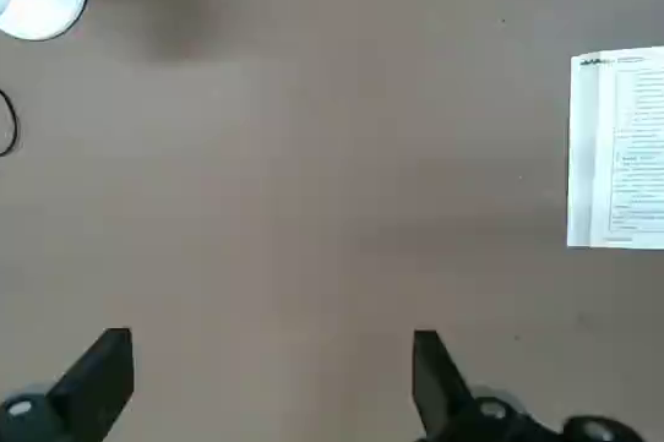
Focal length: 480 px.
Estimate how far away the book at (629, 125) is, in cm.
57.7
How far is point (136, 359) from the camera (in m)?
0.65
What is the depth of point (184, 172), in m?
0.61
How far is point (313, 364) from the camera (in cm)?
64.1
